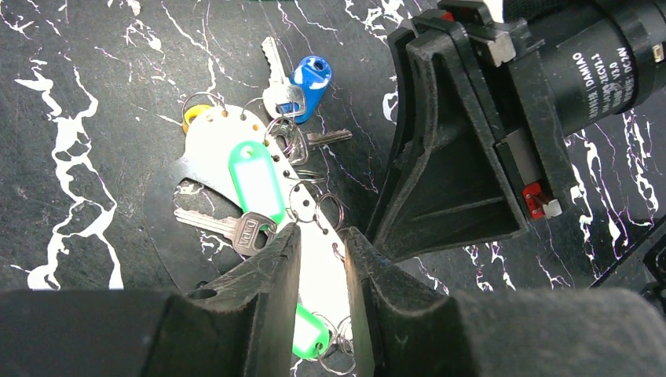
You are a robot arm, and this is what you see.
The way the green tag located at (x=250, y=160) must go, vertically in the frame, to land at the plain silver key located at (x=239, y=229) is down.
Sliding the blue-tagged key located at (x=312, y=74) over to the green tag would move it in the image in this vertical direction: down.
